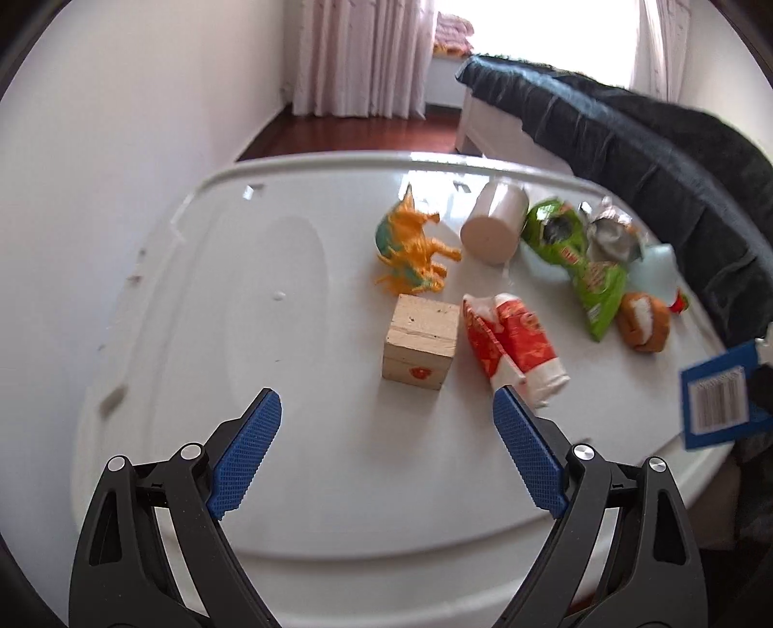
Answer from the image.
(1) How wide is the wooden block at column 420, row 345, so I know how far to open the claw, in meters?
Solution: The wooden block at column 420, row 345: about 0.034 m.
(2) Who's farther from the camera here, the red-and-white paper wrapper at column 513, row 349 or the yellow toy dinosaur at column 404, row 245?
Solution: It would be the yellow toy dinosaur.
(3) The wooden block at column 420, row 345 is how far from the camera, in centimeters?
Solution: The wooden block at column 420, row 345 sits about 14.1 cm away.
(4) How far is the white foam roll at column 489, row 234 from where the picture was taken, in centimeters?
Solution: It's roughly 20.9 cm from the lens.
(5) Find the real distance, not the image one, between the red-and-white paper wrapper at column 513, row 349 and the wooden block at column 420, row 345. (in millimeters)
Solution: Around 54 mm.
